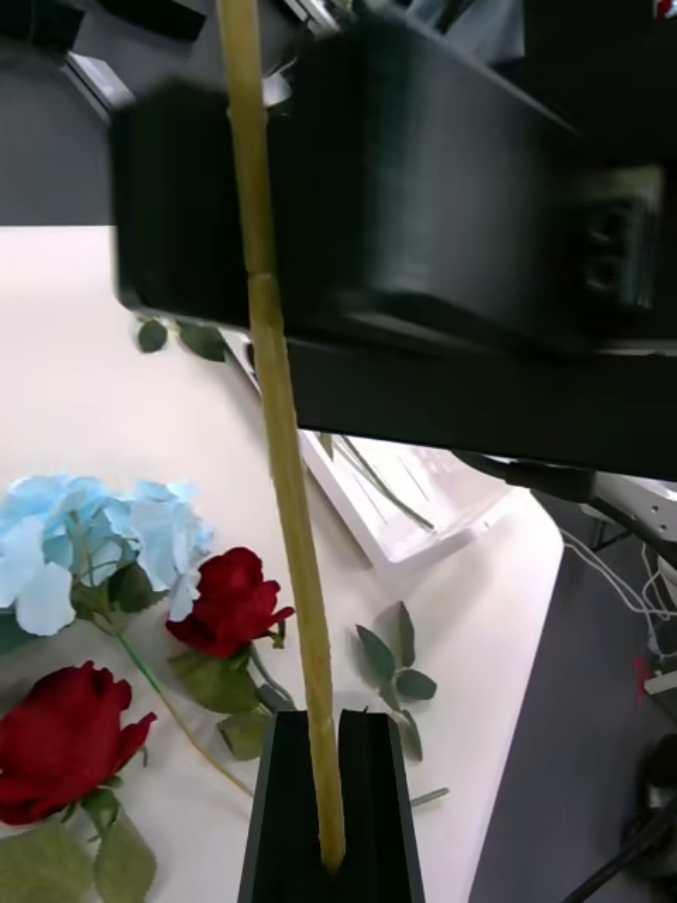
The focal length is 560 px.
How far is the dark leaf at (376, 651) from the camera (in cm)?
50.2
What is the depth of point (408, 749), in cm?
48.6
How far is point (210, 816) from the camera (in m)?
0.358
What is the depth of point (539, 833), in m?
1.605
